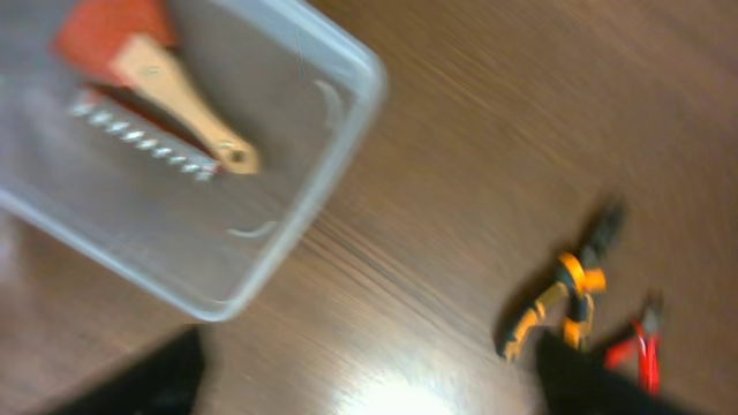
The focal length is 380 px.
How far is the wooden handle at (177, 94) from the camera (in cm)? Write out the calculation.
Actual size ≈ 13.5 cm
Edge pixels: (122, 47), (257, 163)
Size in pixels = √((257 - 122)² + (163 - 47)²) = 178 px
Distance = focal length · actual size / size in pixels = 380 · 13.5 / 178 = 28.8 cm
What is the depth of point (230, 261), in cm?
32.5
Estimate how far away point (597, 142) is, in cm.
31.0
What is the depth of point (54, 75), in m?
0.30
